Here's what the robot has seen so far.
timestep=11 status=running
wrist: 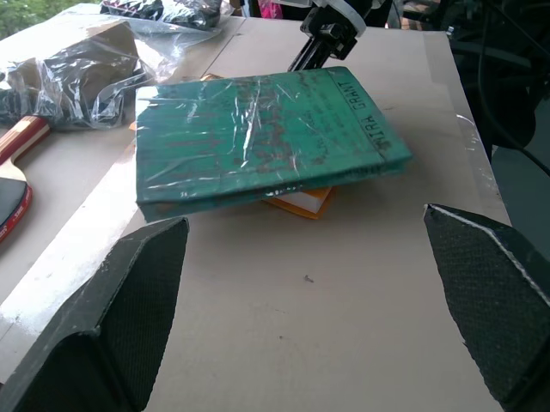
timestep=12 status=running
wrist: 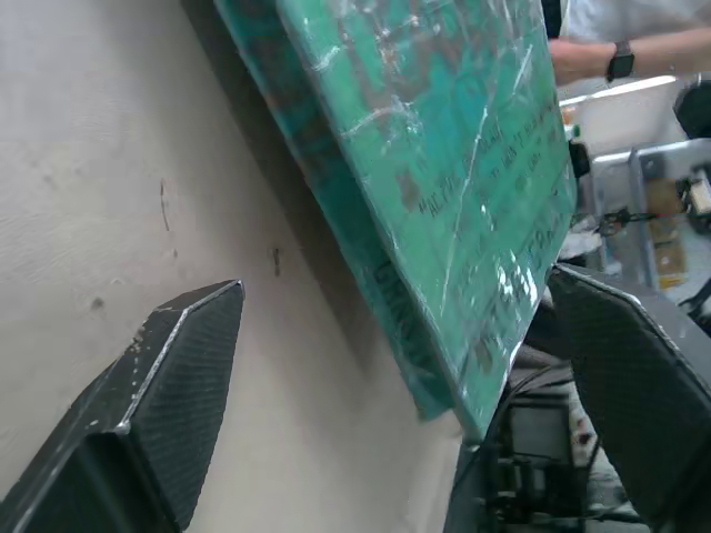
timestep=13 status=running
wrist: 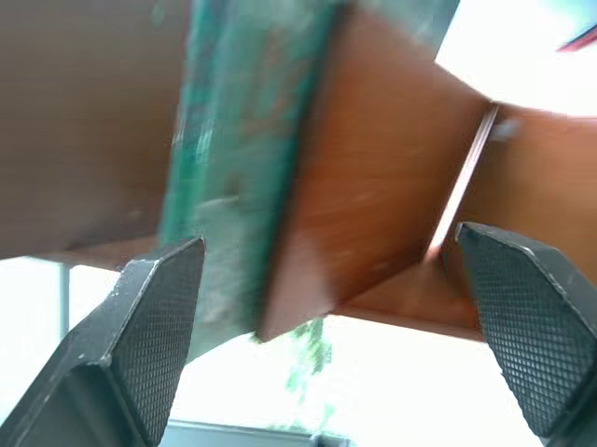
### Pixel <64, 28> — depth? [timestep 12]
Roughly 8.0 cm.

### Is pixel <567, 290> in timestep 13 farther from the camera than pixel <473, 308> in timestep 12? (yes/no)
No.

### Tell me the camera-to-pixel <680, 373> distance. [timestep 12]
Roughly 6.1 cm.

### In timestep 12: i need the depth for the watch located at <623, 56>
Roughly 77.7 cm.

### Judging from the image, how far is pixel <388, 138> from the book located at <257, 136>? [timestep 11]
Roughly 11.3 cm.

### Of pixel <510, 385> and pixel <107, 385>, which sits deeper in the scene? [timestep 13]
Pixel <510, 385>.

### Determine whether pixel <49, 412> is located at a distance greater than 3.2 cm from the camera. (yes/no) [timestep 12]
Yes.

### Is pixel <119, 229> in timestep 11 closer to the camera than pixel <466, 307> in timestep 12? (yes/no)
No.

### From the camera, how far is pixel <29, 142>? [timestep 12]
Roughly 7.3 cm.

